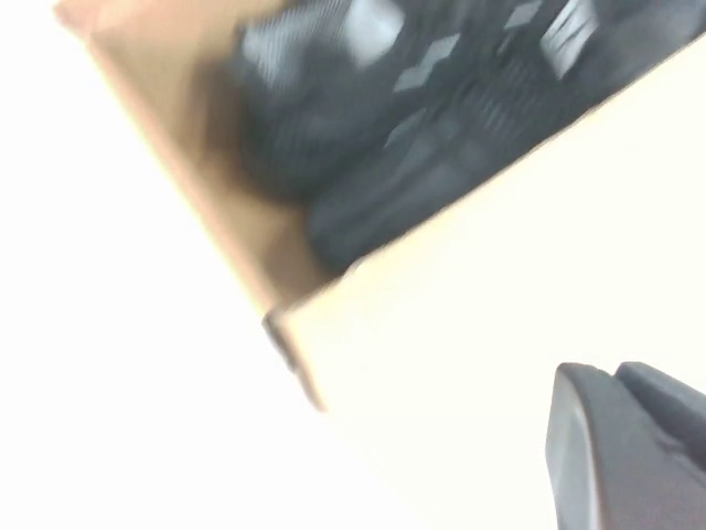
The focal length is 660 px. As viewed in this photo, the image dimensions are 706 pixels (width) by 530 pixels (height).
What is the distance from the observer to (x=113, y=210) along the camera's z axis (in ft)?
1.611

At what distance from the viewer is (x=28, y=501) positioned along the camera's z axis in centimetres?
39.4

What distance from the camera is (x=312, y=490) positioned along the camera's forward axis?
364mm

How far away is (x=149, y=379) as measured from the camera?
0.418 metres

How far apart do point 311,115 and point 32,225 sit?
24.5cm

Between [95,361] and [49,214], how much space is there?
13.7 cm

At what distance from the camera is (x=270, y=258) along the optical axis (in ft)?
1.419

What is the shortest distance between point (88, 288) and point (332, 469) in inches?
8.55

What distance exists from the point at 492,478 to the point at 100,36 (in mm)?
319

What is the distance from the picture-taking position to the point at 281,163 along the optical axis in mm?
416

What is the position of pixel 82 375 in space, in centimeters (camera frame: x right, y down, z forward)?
(-17.0, 6.5, 42.8)

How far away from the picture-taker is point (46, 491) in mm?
395

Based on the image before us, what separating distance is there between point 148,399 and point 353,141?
20.2cm

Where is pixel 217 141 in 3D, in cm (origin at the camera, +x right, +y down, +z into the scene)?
(-9.1, -9.2, 46.6)

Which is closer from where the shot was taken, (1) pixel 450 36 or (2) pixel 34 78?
(1) pixel 450 36

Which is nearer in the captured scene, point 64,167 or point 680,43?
point 680,43

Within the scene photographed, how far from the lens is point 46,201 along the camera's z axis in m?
0.508

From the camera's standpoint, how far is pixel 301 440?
1.246 ft

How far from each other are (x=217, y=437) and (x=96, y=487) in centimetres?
7.5

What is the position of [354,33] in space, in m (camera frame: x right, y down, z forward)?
(0.003, -0.139, 0.387)
